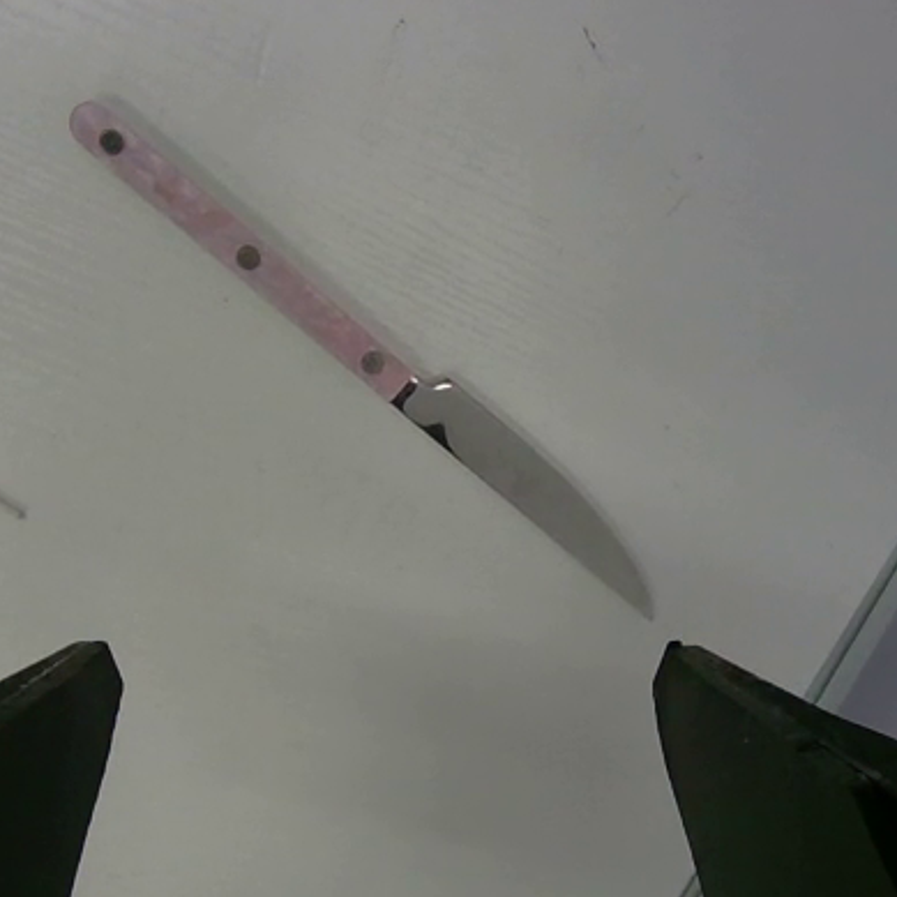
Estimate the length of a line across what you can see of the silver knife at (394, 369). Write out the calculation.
True span ≈ 22.0 cm
Edges: (79, 107), (638, 571)
Span in the image = √((638 − 79)² + (571 − 107)²) = 726 px
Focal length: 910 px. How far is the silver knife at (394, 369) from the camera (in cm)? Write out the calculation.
Depth = focal length × true span ÷ span in the image = 910 × 22.0 ÷ 726 = 27.6 cm
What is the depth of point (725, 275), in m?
0.278
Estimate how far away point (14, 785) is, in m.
0.111
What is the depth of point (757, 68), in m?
0.259
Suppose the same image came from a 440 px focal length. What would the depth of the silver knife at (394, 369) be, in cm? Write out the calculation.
Depth = focal length × true span ÷ span in the image = 440 × 22.0 ÷ 726 = 13.3 cm
